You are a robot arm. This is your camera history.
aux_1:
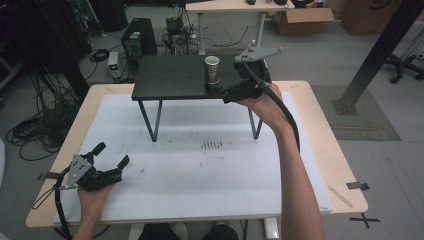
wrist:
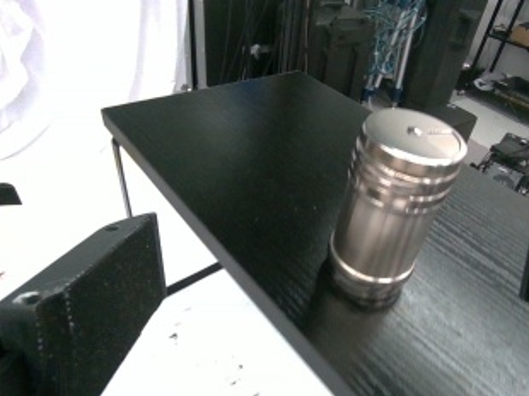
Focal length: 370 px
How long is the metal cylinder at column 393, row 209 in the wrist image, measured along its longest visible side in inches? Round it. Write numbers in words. Four inches.
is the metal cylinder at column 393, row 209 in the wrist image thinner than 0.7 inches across No.
